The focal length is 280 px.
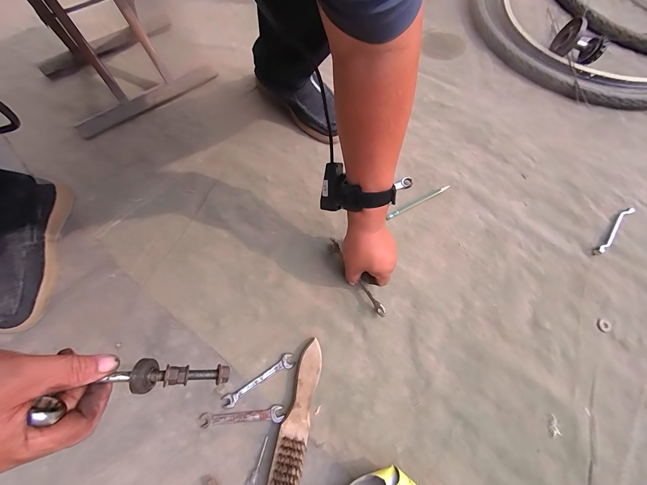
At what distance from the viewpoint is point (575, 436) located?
0.402m

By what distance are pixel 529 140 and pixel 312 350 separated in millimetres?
647

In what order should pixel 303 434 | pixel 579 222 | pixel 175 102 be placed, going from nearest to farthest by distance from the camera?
pixel 303 434, pixel 579 222, pixel 175 102

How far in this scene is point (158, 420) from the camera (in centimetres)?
40.7

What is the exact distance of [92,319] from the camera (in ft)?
1.511

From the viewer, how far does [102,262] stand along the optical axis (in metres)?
0.495

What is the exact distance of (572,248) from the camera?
20.40 inches

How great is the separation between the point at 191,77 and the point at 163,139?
193 millimetres

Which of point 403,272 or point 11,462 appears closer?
point 11,462

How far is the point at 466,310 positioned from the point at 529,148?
40.7 centimetres

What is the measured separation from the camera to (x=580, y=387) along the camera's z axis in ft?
1.401

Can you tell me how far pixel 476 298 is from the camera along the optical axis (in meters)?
0.481

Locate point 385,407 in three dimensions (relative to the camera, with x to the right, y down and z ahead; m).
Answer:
(0.093, 0.249, 0.417)

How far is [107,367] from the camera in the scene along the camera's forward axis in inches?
9.39

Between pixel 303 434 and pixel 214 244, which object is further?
pixel 214 244

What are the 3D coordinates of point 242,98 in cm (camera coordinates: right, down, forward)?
(-19.3, -34.3, 66.0)

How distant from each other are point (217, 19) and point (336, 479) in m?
1.050

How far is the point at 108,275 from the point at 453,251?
623 millimetres

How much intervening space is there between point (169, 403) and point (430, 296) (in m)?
0.446

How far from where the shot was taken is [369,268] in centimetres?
41.1

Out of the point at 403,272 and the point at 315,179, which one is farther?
the point at 315,179

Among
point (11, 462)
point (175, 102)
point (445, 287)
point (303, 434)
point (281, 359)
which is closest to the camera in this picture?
point (11, 462)

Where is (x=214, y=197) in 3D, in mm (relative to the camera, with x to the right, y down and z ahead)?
(-219, -89, 555)
